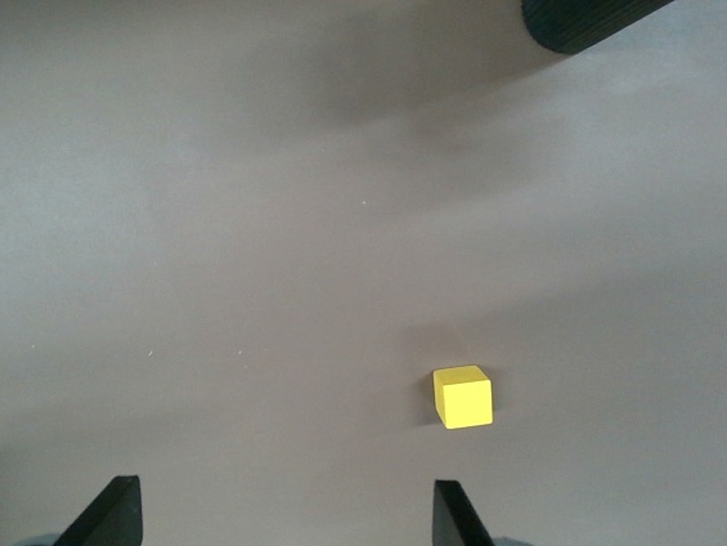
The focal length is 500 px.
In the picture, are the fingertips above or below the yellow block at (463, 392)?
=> The fingertips appear below the yellow block at (463, 392) in the picture.
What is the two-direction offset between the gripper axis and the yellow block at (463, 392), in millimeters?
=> It's 156 millimeters right and 62 millimeters down.
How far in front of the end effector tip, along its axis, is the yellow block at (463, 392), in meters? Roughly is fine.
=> That'd be 0.34 meters.
